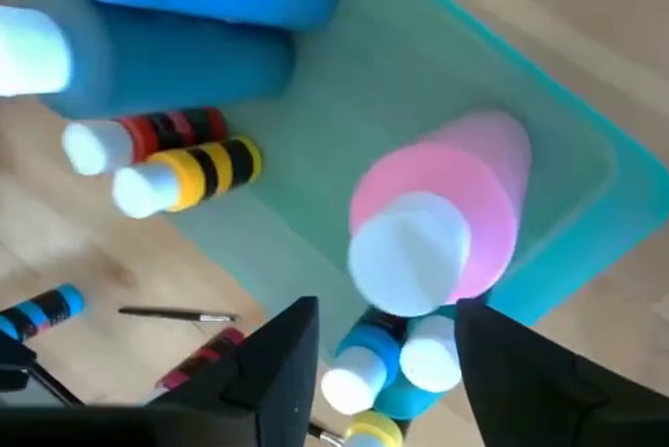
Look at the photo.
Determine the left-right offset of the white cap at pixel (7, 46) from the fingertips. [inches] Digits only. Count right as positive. -4.4
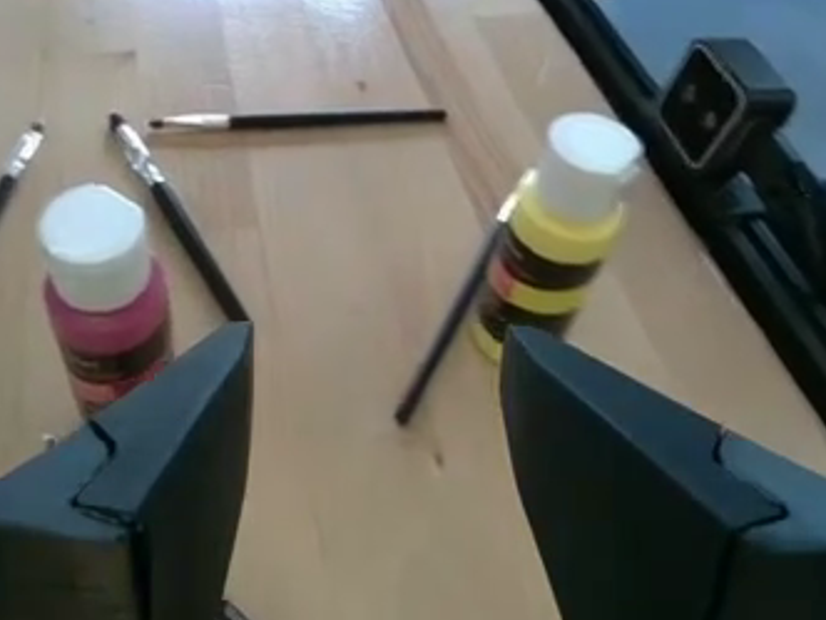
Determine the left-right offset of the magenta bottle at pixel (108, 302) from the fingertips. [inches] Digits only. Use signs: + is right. -2.4
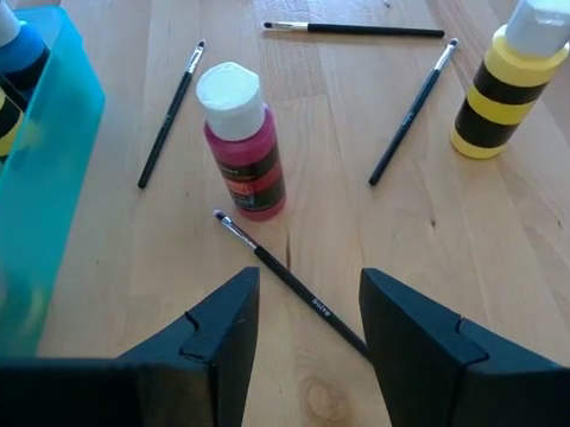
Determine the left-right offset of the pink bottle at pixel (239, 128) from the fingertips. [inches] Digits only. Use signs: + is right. -1.0
